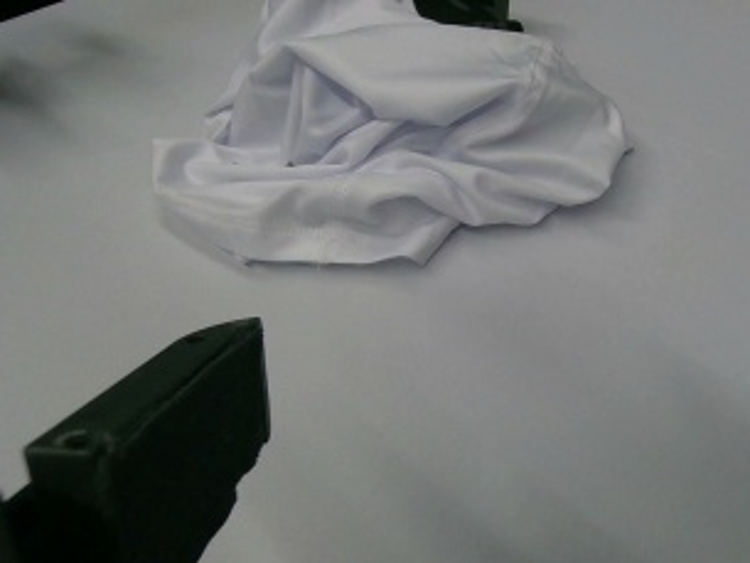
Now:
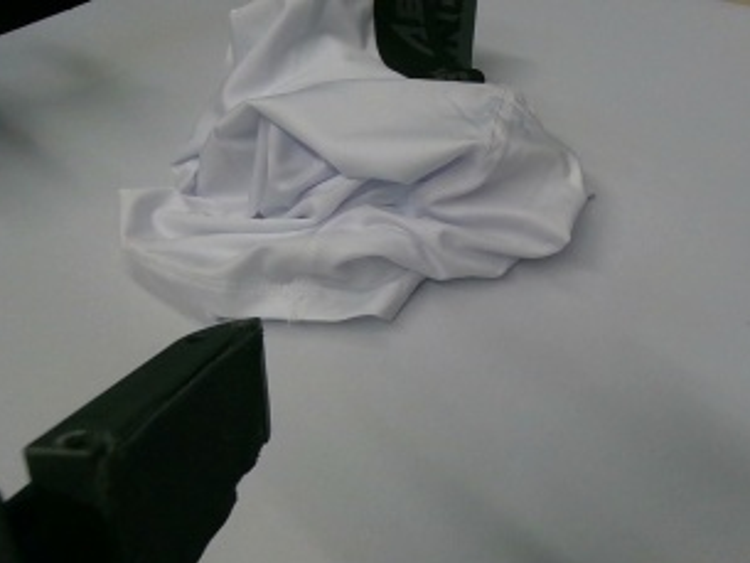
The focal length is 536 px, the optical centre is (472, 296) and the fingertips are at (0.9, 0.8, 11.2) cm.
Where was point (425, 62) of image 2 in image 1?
[461, 16]
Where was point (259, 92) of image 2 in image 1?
[295, 37]
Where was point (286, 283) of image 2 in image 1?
[317, 227]
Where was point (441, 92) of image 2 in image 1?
[479, 38]
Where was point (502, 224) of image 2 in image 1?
[540, 169]
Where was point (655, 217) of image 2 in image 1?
[696, 170]
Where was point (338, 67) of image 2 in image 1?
[374, 15]
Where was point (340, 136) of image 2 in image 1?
[377, 75]
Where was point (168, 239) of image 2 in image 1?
[200, 186]
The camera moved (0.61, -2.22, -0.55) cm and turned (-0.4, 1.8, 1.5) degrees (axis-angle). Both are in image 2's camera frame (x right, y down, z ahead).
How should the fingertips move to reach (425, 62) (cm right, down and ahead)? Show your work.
In image 1: (461, 16)
Lens distortion: small
Corrected for the turn = (461, 16) rotated by (0.4, -1.8, -1.5) degrees = (437, 11)
Shift in y = 11 - 62 = -51 px
Pixels from centre = 11 - 296 = -285 px
Depth = (focal length * move down - pixels from centre * move ahead) / shift = (536 * (-2.22) - (-285) * (-0.55)) / (-51) = (-1189.92 - 156.75) / (-51) = -1346.67 / (-51) = 26.4 cm
Right of the camera = (x - centre x) * depth / focal length = (425 - 472) * 26.4 / 536 = -2.3 cm
Down from the camera = (y - centre y) * depth / focal length = (62 - 296) * 26.4 / 536 = -11.5 cm
From the fingertips = (right, down, depth) - fingertips = (-2.3, -11.5, 26.4) - (0.9, 0.8, 11.2) = (-3.2, -12.3, 15.2) cm
Between the fingers? no
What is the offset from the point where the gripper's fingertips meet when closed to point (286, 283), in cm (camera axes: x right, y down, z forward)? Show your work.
In image 1: (317, 227)
Lens distortion: small
Corrected for the turn = (317, 227) rotated by (0.4, -1.8, -1.5) degrees = (297, 227)
Shift in y = 227 - 283 = -56 px
Pixels from centre = 227 - 296 = -69 px
Depth = (focal length * move down - pixels from centre * move ahead) / shift = (536 * (-2.22) - (-69) * (-0.55)) / (-56) = (-1189.92 - 37.95) / (-56) = -1227.87 / (-56) = 21.9 cm
Right of the camera = (x - centre x) * depth / focal length = (286 - 472) * 21.9 / 536 = -7.6 cm
Down from the camera = (y - centre y) * depth / focal length = (283 - 296) * 21.9 / 536 = -0.5 cm
From the fingertips = (right, down, depth) - fingertips = (-7.6, -0.5, 21.9) - (0.9, 0.8, 11.2) = (-8.5, -1.3, 10.7) cm
Between the fingers? no
